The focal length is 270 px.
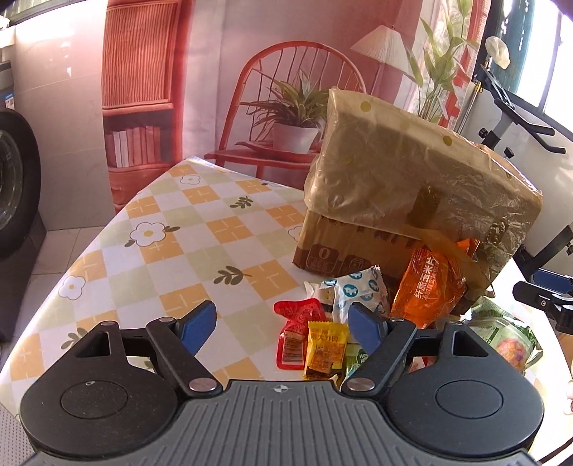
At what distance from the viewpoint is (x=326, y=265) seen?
1.126 feet

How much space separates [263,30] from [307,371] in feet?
2.229

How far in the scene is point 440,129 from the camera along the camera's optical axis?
209mm

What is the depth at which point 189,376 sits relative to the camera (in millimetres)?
63

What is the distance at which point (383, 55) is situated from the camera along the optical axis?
0.607 meters

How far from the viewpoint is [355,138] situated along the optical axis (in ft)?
0.786

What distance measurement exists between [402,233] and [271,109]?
1.718 feet

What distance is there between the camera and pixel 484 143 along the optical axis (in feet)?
3.073

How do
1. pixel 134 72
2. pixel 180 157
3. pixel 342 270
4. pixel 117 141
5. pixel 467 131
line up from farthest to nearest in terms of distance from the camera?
pixel 467 131 > pixel 180 157 > pixel 117 141 > pixel 134 72 > pixel 342 270

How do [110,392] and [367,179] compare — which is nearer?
[110,392]

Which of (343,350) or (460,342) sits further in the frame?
(343,350)

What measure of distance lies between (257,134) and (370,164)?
51.2cm

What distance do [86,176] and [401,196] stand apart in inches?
43.60

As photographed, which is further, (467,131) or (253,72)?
(467,131)

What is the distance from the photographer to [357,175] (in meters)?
0.261

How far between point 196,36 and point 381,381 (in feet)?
2.182

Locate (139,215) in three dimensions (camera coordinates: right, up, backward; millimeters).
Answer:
(-226, 43, -384)

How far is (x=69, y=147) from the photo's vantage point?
0.742m

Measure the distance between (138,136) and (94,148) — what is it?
44.3 centimetres

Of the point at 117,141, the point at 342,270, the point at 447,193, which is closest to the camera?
the point at 447,193

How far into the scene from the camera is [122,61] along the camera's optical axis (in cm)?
41.6

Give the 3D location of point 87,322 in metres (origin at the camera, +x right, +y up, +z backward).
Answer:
(-0.216, -0.088, -0.232)

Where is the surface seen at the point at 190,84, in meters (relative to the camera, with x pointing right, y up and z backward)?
(-0.212, 0.371, -0.523)
